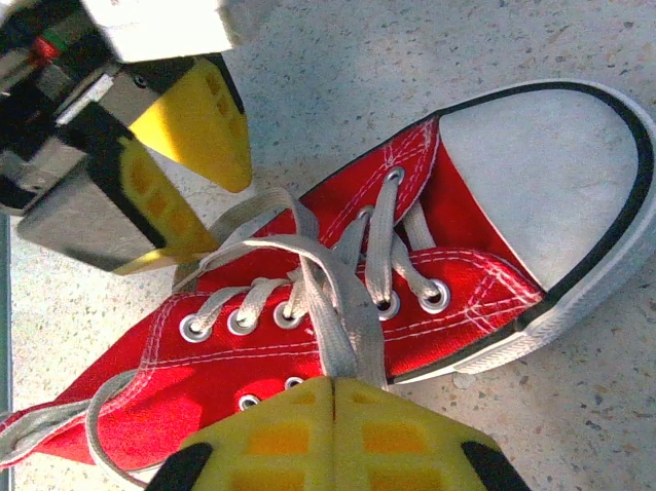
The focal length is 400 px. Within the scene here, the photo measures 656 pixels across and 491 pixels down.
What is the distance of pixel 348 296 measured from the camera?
105 mm

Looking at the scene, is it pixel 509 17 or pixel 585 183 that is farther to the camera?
pixel 509 17

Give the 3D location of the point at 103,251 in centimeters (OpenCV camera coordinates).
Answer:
(-8.2, 0.2, 14.6)

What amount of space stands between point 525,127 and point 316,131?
0.117m

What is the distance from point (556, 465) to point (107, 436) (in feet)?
0.509

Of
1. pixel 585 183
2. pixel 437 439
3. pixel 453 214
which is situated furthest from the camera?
pixel 453 214

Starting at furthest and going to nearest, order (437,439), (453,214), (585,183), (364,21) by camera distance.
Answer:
1. (364,21)
2. (453,214)
3. (585,183)
4. (437,439)

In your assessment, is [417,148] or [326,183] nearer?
[417,148]

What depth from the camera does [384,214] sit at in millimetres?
132

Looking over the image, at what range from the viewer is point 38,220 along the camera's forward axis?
5.43 inches

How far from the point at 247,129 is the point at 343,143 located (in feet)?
0.159

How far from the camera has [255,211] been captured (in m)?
0.188

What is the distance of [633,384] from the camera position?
0.120 m

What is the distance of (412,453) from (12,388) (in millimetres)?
331

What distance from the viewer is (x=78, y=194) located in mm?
123

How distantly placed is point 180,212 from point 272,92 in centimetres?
11.3

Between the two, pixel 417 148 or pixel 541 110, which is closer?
pixel 541 110

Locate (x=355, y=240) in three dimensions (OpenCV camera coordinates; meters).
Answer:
(0.009, -0.002, 0.134)

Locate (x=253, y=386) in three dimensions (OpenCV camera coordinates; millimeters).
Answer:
(-25, 47, 134)

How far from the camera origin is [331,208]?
15.7 centimetres

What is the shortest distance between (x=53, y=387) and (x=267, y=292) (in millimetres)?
221

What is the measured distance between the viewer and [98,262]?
152mm

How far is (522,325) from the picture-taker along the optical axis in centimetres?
10.8
